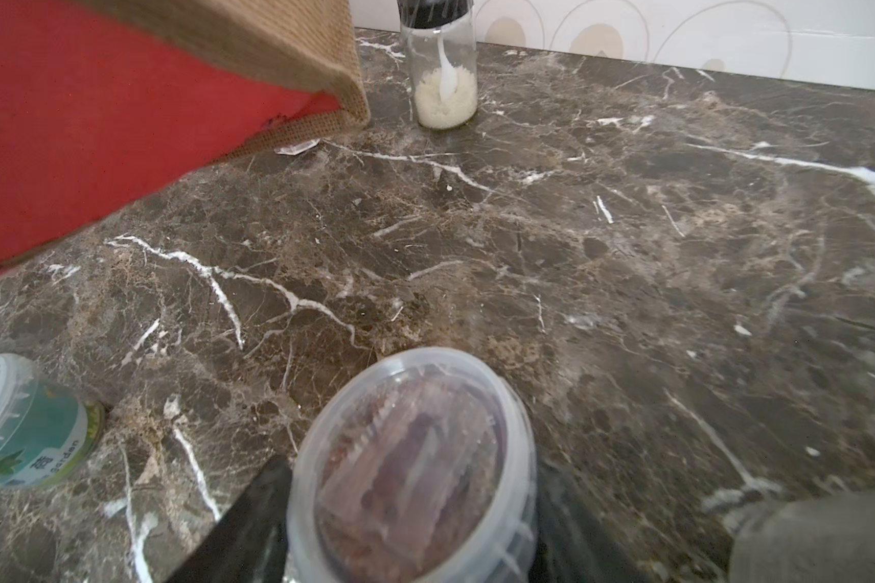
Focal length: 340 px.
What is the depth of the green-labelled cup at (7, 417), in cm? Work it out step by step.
Physical span: about 7.4 cm
Opposite edges: (1, 353), (14, 488)
Span in the image = sqrt((14 - 1)^2 + (488 - 353)^2) = 136 px
Distance = focal length * physical span / span in the image = 340 * 7.4 / 136 = 18.5 cm
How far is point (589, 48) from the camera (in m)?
0.393
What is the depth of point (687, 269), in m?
0.213
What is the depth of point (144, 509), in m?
0.201
